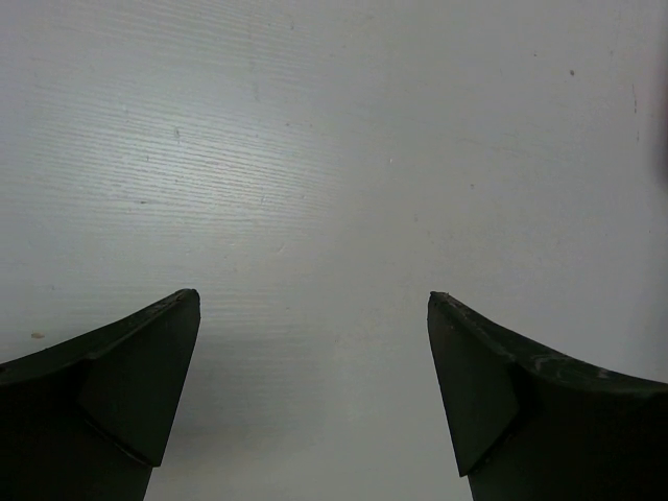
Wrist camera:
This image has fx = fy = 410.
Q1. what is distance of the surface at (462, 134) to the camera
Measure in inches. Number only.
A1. 15

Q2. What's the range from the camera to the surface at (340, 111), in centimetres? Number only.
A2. 32

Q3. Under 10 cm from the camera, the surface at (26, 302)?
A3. nope

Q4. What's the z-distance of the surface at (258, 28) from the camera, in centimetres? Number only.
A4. 29

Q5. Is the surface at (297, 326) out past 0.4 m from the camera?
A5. nope

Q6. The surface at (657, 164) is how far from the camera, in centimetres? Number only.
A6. 49

